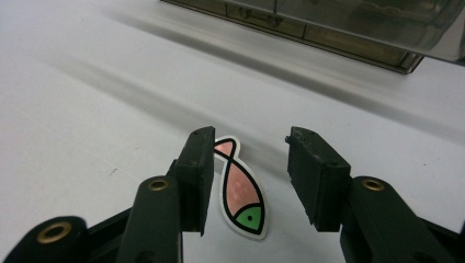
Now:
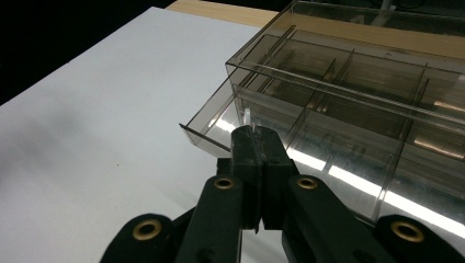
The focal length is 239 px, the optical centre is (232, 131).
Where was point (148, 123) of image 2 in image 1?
out of view
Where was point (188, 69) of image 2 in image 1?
out of view
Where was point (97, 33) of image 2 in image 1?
out of view
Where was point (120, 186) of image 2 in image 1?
out of view
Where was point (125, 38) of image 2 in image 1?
out of view
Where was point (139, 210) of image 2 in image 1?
[6, 81]
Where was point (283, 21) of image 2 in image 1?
out of view
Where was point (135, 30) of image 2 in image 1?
out of view
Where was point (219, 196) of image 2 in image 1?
on the gripper
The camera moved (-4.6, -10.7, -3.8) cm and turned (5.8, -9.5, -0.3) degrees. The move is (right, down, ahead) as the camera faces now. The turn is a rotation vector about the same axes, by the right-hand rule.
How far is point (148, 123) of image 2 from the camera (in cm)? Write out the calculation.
In image 1: out of view, so can't triangulate
Depth ≈ 33.9 cm
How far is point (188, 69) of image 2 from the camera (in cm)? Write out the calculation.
In image 1: out of view, so can't triangulate
Depth ≈ 39.9 cm
